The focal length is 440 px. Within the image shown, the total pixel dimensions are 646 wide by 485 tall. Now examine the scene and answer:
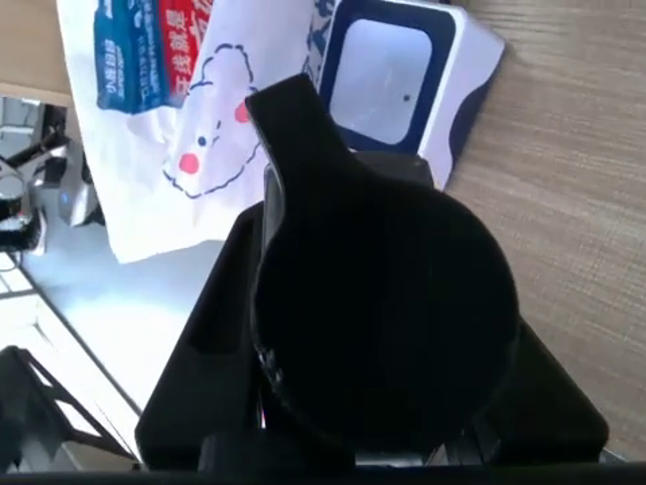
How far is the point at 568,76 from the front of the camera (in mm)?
263

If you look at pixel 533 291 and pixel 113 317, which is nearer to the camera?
pixel 533 291

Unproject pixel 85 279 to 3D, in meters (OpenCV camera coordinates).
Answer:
(-1.287, 0.201, 2.306)

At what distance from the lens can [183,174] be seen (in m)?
0.284

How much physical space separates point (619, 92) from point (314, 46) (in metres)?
0.181

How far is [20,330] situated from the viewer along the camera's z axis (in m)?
2.463

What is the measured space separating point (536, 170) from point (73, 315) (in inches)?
105.27

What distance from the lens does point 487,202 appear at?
293mm

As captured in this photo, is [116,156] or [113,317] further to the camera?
[113,317]

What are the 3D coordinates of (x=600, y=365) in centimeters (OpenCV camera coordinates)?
(15.8, 7.0, 25.9)

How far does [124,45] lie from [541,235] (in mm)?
296

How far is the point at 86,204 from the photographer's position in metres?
1.787

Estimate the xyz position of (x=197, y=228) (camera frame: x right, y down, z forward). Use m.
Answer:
(-0.092, -0.010, 0.318)

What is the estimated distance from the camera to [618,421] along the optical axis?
25.5 centimetres

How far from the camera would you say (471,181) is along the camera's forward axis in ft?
0.980

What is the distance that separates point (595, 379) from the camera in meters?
0.261

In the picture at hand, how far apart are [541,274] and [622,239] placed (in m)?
0.045

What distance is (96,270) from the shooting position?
221.9 centimetres

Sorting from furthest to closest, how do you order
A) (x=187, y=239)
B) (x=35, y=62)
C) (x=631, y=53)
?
(x=35, y=62)
(x=187, y=239)
(x=631, y=53)

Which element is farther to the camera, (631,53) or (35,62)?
(35,62)

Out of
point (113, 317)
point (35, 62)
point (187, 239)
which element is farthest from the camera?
point (113, 317)

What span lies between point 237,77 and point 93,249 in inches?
89.81

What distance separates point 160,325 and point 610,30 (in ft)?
6.253
